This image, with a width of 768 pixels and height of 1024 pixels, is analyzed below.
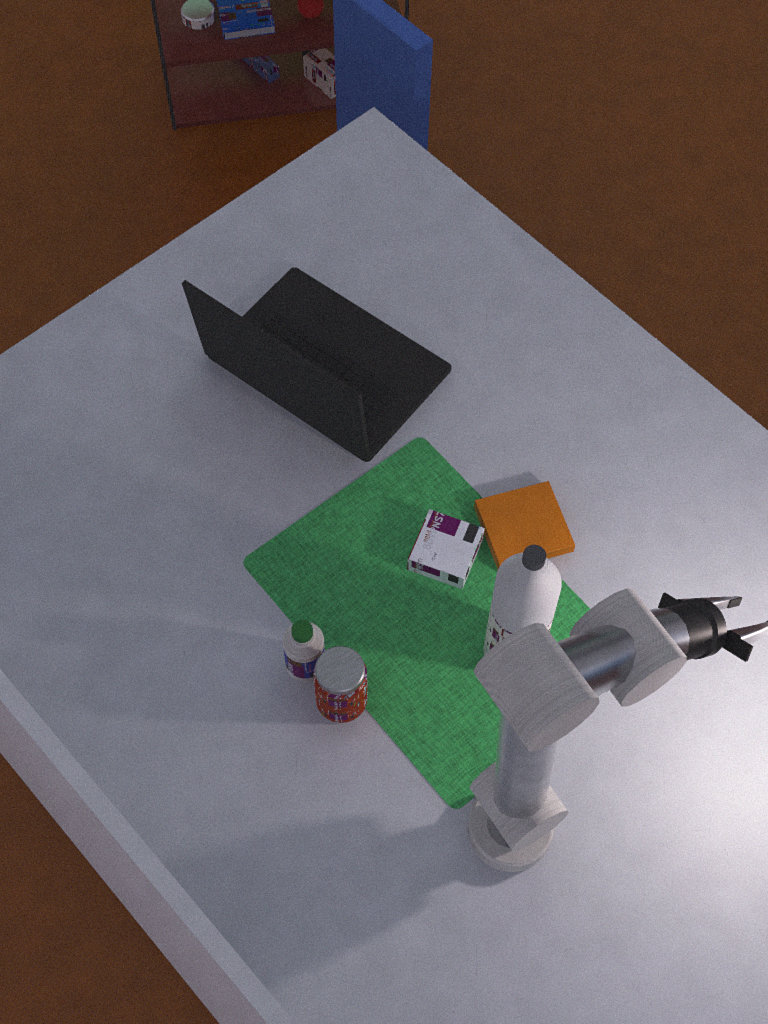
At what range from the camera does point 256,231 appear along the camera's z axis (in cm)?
244.8

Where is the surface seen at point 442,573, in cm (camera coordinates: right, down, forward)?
(8.8, 9.2, 209.5)

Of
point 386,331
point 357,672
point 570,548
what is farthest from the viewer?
point 386,331

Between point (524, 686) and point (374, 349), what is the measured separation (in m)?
1.036

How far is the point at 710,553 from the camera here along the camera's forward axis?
215.0 cm

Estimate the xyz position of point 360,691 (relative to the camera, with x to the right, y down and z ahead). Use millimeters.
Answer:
(-32, 248, 1934)

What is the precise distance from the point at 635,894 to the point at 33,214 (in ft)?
7.977

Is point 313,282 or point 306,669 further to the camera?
point 313,282

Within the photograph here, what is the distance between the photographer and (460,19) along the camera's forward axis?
3.909 m

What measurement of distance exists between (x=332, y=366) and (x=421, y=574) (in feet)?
1.316

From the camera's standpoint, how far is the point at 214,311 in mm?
2125

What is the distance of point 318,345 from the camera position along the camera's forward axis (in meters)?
2.316

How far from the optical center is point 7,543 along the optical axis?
2150 mm

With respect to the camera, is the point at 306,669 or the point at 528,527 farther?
the point at 528,527

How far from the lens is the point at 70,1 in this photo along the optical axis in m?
3.932

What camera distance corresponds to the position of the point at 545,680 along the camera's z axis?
1.388 meters

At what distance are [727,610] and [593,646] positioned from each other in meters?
0.704
